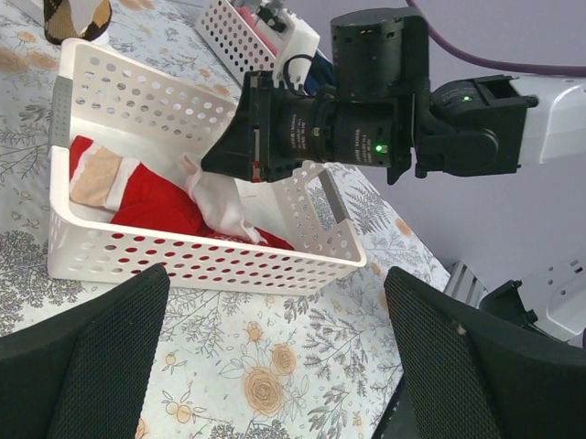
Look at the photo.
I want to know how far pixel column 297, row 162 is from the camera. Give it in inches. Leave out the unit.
15.8

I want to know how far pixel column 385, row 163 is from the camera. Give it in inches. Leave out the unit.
12.8

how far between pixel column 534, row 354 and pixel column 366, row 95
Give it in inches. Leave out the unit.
10.0

